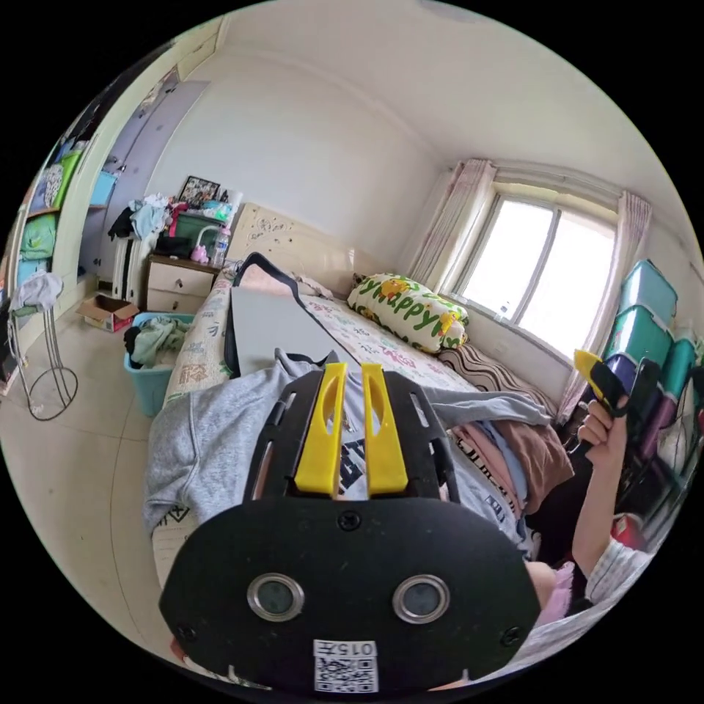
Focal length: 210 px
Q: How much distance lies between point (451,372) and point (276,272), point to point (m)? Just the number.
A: 1.49
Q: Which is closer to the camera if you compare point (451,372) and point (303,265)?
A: point (451,372)
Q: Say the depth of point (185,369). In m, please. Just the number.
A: 0.41
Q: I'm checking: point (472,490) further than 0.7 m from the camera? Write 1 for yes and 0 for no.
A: 0
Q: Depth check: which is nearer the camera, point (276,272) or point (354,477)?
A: point (354,477)
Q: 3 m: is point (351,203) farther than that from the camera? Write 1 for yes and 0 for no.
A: 0
